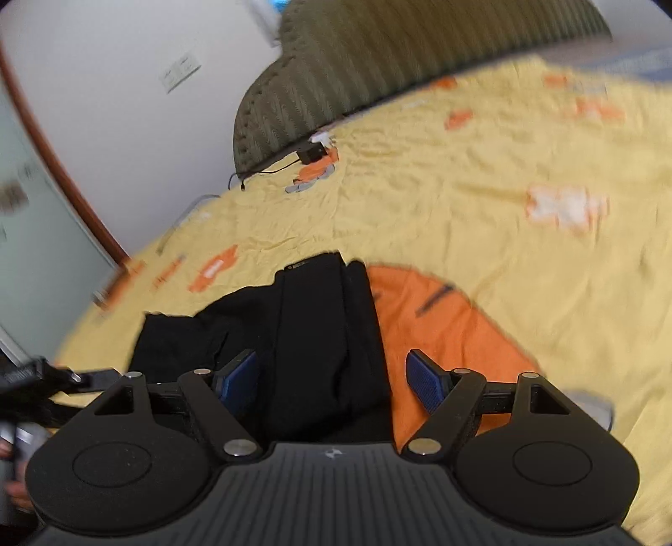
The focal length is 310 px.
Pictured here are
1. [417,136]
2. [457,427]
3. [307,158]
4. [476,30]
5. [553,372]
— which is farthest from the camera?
[476,30]

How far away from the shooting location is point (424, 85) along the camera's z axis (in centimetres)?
104.1

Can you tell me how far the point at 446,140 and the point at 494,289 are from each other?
286mm

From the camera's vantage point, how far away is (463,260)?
215 millimetres

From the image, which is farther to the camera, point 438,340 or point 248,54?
point 248,54

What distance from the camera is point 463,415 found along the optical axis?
69mm

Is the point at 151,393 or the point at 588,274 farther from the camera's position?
the point at 588,274

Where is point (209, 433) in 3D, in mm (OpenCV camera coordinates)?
(-28, 34, 61)

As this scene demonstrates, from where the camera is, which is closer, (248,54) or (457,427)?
(457,427)

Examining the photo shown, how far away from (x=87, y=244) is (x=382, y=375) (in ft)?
5.30

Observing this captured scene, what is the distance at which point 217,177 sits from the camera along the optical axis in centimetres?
122.1

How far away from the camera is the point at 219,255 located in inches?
18.64

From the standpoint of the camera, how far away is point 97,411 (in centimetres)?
6.0

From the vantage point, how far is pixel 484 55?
96.0cm

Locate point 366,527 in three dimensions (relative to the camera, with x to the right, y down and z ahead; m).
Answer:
(0.005, 0.037, 0.037)

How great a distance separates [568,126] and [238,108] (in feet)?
3.81

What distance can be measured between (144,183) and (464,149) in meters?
1.35

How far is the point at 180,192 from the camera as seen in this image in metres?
1.23

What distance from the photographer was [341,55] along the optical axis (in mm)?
952

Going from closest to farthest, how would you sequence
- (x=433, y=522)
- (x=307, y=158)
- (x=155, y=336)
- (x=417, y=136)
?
(x=433, y=522) < (x=155, y=336) < (x=417, y=136) < (x=307, y=158)

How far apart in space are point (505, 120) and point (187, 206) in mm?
1298

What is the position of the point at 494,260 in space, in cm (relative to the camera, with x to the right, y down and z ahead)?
(11.1, -1.6, 19.9)
